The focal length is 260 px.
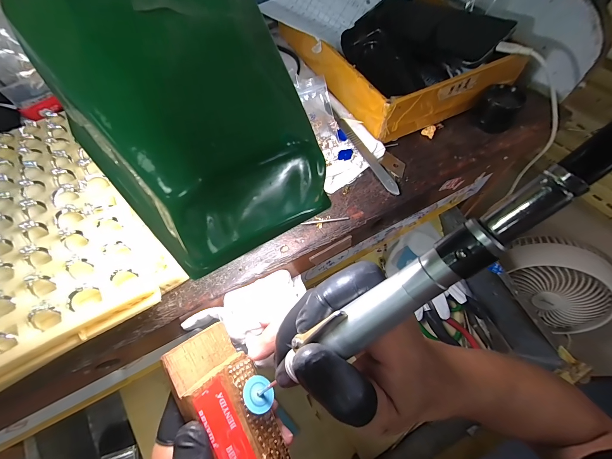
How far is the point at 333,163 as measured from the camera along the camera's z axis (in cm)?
26.7

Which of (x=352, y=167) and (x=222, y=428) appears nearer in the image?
(x=222, y=428)

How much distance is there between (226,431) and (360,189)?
8.46 inches

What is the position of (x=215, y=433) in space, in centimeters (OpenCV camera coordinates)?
(-5.5, 12.4, 15.9)

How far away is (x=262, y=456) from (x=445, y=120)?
341 mm

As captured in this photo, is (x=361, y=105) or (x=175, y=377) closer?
(x=175, y=377)

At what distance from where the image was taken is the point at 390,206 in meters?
0.246

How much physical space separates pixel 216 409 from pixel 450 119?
0.336m

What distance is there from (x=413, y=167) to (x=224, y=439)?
26.8 cm

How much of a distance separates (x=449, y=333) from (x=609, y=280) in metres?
0.273

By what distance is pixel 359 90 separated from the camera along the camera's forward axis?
0.860 feet

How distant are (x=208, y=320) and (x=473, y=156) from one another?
0.955ft

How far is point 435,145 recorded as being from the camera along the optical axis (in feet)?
0.897

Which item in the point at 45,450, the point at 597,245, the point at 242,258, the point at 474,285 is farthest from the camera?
the point at 597,245

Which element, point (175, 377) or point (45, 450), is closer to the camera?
point (175, 377)

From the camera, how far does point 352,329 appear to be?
120 millimetres

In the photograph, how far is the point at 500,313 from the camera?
1.366ft

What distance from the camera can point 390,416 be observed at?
138 mm

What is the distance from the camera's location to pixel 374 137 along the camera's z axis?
269 millimetres

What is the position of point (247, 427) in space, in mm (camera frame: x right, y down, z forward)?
(-39, 133, 175)

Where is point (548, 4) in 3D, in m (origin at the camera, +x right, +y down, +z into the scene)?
(0.239, -0.222, 0.258)

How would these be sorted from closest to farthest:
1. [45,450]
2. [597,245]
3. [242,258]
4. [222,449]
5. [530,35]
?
[222,449]
[242,258]
[530,35]
[45,450]
[597,245]

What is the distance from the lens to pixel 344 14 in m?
0.330
